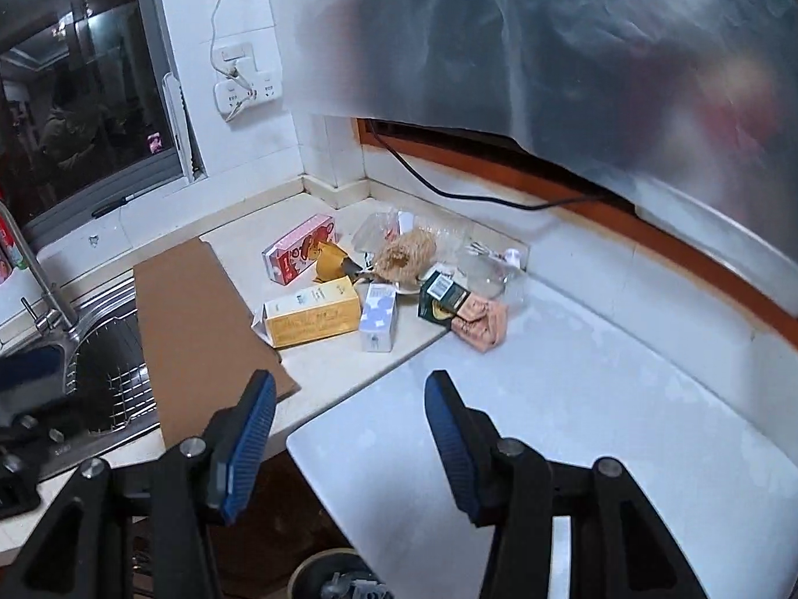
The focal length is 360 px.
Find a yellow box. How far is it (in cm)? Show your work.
Location: (321, 310)
Opposite edges: (300, 290), (313, 340)
Size in pixels = √((313 - 300)² + (340 - 290)²) = 52 px
True size ≈ 6.4 cm
Distance from the camera = focal length × true size / size in pixels = 360 × 6.4 / 52 = 44.3 cm
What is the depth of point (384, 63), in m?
0.412
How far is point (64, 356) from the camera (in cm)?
49.3
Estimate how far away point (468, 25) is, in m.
0.305
